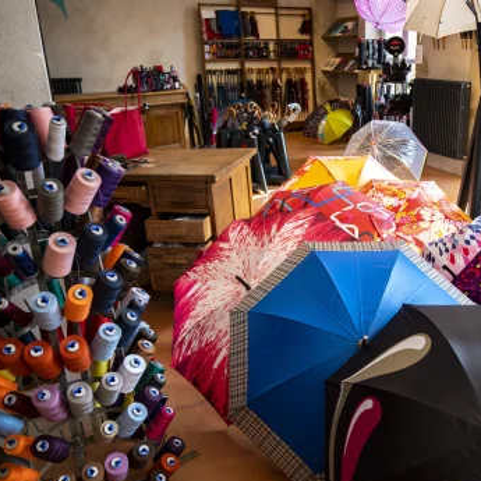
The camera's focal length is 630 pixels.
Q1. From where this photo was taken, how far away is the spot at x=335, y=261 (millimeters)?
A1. The camera is 2587 millimeters from the spot at x=335, y=261.

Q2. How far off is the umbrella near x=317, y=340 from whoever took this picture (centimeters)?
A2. 243.7 centimeters.

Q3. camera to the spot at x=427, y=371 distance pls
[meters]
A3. Depth: 1.980 meters.

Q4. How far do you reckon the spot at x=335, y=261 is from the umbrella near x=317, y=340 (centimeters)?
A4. Roughly 35.3 centimeters.

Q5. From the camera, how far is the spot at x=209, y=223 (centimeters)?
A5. Its depth is about 451.2 centimeters.

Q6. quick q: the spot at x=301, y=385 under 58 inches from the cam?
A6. no

